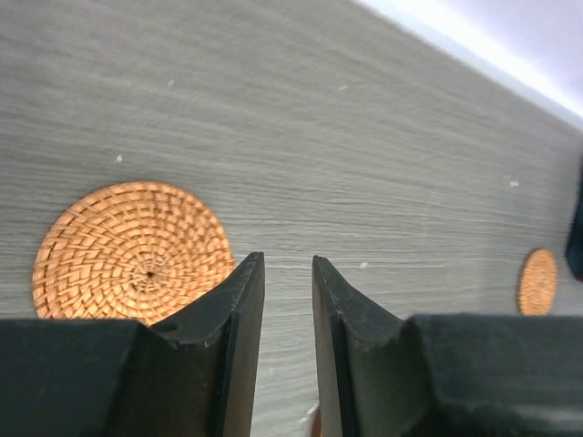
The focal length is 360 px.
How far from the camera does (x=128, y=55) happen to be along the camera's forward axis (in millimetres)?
193

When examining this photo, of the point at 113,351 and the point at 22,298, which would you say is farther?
the point at 22,298

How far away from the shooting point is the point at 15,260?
0.565ft

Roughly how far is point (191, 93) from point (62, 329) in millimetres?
202

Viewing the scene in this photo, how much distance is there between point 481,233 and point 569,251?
0.238 m

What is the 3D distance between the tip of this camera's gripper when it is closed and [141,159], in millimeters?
109

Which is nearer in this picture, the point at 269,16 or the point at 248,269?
the point at 248,269

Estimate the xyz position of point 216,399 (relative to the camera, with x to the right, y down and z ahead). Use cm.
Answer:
(-1.3, 3.2, 6.3)

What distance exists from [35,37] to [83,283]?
0.123 m

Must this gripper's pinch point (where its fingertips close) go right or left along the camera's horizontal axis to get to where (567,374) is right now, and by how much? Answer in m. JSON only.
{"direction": "right", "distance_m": 0.027}

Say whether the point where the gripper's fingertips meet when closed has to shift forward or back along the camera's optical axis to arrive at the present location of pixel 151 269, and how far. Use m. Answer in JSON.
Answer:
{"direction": "forward", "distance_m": 0.053}

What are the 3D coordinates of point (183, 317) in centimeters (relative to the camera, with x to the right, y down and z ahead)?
(-2.4, 2.2, 8.0)

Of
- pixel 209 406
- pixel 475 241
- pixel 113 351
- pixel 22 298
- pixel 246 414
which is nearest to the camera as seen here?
pixel 113 351

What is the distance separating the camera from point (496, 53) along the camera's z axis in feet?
1.206

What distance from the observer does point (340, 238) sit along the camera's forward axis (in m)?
0.284

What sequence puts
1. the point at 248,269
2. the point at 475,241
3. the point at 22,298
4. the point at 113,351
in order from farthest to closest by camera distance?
the point at 475,241, the point at 22,298, the point at 248,269, the point at 113,351

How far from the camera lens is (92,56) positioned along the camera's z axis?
18.4 centimetres

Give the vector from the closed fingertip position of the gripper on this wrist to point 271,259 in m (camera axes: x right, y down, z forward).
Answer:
(-0.012, 0.011, 0.102)

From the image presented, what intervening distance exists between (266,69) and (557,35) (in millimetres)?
298

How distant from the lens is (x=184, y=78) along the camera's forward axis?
0.689 feet

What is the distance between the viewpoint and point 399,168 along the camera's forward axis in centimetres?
31.7

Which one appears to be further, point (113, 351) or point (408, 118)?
point (408, 118)

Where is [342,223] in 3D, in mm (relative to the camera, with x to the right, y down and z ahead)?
(41, 3, 285)

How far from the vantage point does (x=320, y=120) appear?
266mm

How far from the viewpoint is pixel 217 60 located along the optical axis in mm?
220

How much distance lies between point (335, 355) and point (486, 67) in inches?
16.29
